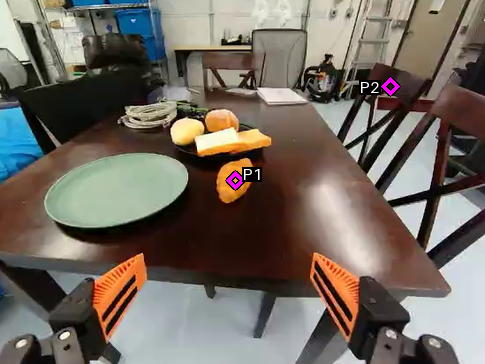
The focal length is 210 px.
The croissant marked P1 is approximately 0.079 m in width.
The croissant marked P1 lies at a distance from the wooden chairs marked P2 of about 0.821 m.
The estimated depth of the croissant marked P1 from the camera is 0.386 m.
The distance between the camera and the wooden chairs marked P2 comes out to 0.769 m.
